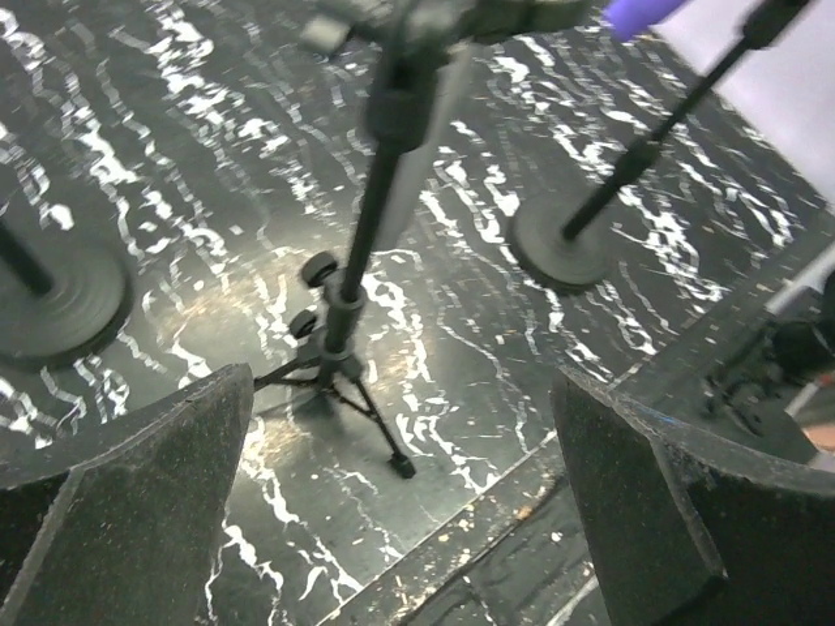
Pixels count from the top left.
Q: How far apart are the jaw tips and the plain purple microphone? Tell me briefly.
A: Around 283 millimeters to the plain purple microphone.
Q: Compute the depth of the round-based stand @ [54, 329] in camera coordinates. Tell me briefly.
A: 355 millimeters.
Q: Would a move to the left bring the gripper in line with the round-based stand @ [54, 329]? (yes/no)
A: yes
